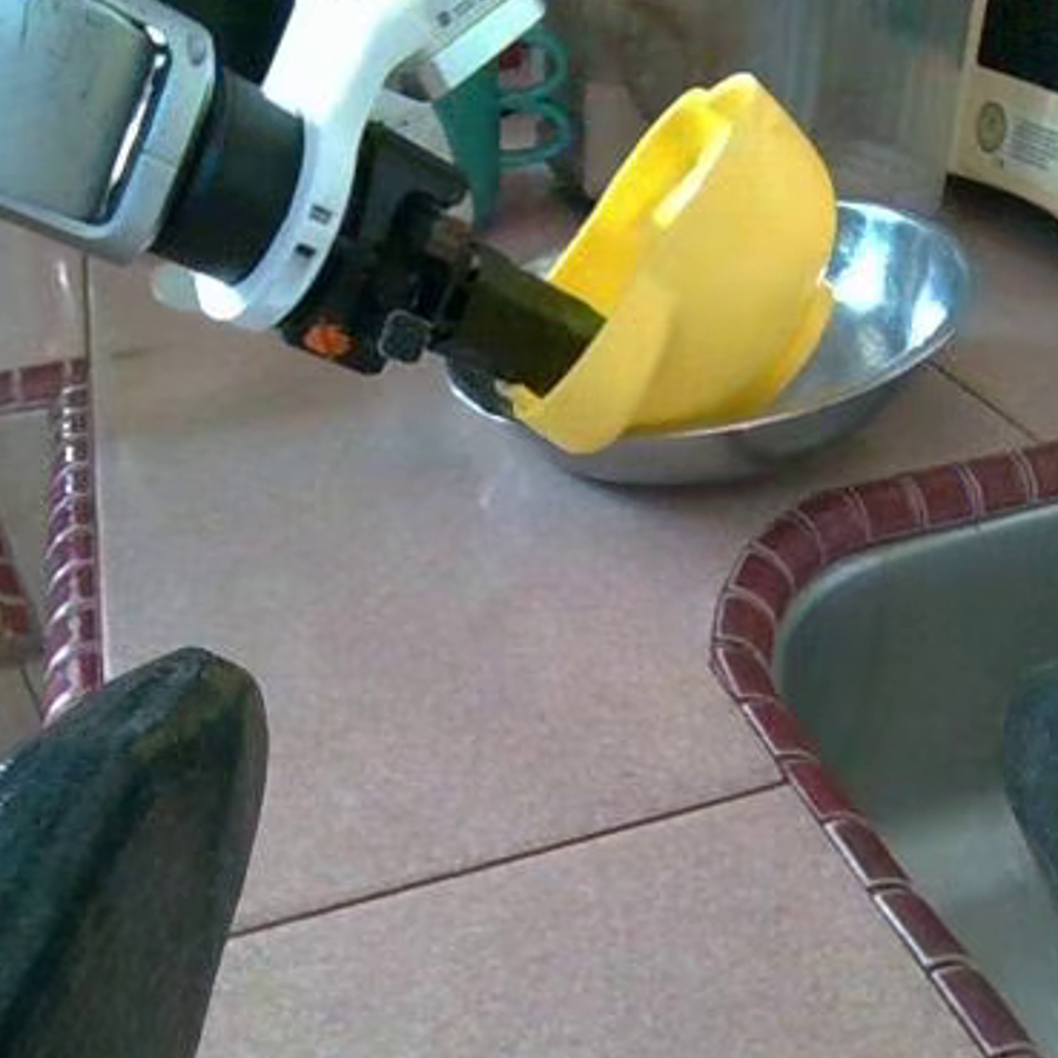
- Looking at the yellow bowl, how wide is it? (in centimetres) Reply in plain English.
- The breadth of the yellow bowl is about 9.9 cm.
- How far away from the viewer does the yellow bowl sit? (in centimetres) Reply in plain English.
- The z-distance from the camera to the yellow bowl is 28.8 cm.
